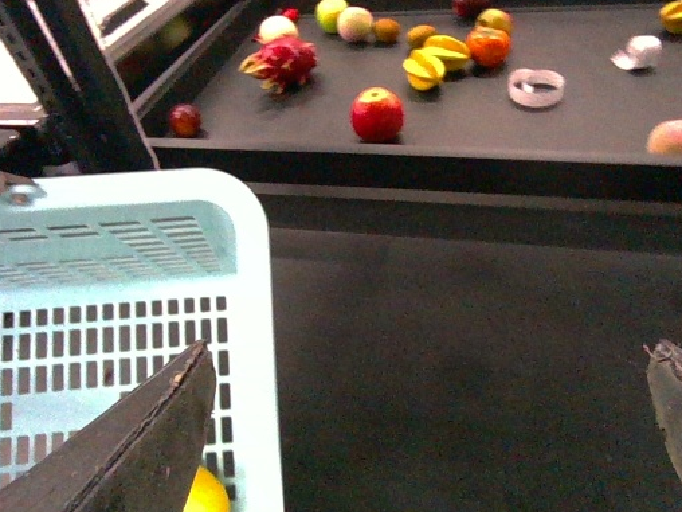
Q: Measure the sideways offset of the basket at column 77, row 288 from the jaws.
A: For the basket: 26.4 centimetres left.
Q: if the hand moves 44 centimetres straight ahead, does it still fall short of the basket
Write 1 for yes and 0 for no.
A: 0
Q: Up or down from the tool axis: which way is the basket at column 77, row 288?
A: It's down.
